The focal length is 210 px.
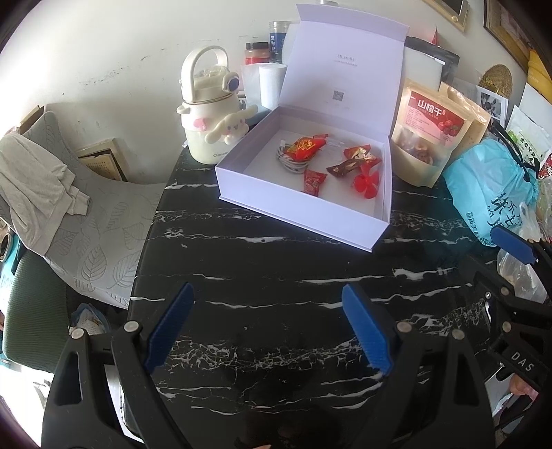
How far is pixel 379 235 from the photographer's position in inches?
8.77

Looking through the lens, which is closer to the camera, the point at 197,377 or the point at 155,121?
the point at 197,377

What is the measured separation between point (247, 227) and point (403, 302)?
0.223 metres

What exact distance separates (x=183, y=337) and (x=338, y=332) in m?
0.165

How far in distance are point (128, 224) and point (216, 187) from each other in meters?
0.503

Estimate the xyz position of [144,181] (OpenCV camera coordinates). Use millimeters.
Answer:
(-554, -178, 818)

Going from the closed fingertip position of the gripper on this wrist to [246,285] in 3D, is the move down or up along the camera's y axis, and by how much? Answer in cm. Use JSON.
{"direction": "down", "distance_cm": 3.6}

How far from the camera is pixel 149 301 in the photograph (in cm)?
21.1

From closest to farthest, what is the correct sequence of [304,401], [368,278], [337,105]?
[304,401] < [368,278] < [337,105]

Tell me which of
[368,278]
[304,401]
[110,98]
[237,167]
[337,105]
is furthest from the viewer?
[110,98]

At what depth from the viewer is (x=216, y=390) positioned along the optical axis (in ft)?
0.516

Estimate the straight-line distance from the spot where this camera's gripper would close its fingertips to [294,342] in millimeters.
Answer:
109

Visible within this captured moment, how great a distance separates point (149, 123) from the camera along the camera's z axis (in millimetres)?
605

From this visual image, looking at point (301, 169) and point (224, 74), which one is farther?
point (301, 169)

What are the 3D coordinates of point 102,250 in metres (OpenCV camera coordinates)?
(-0.554, 0.094, 0.540)

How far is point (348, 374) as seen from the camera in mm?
165

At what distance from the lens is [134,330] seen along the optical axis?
2.53 inches

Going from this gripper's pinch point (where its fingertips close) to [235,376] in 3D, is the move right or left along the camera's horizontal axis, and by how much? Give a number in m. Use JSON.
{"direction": "left", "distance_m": 0.033}

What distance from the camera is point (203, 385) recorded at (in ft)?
0.521

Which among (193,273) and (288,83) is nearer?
(193,273)

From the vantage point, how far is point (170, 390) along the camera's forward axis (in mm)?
150

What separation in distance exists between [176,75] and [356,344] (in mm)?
749

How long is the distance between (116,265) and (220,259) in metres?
0.506

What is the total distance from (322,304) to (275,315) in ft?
0.173

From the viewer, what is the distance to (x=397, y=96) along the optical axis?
0.951 feet

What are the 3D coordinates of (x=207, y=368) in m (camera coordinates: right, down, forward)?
(-0.063, 0.148, 0.171)

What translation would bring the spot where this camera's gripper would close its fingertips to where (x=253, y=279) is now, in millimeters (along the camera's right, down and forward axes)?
(-18, 30, 102)
